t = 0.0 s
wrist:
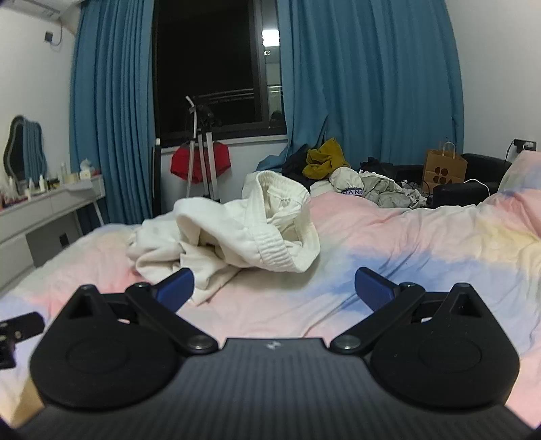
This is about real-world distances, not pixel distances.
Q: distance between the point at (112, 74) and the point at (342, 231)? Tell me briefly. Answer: 200.9 cm or so.
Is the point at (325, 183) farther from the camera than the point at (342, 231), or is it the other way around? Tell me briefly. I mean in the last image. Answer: The point at (325, 183) is deeper.
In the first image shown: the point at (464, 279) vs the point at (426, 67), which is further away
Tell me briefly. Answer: My answer is the point at (426, 67).
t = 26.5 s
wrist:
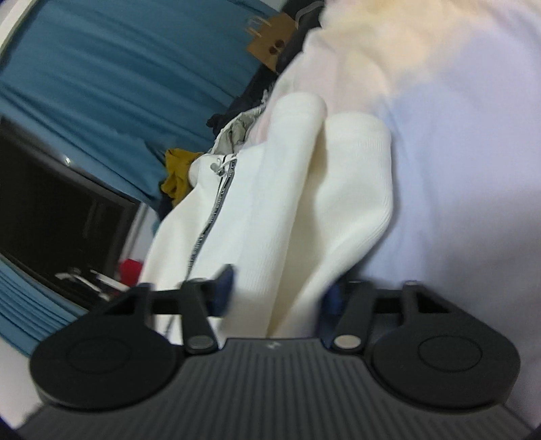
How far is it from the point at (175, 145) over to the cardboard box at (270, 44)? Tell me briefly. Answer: ~72.4 cm
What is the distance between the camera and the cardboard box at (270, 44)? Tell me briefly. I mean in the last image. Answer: Depth: 104.3 cm.
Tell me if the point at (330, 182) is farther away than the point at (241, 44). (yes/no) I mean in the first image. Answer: no
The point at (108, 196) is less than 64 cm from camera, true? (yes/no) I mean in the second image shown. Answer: no
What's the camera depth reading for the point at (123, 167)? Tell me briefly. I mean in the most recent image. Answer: It's 108.5 cm away.
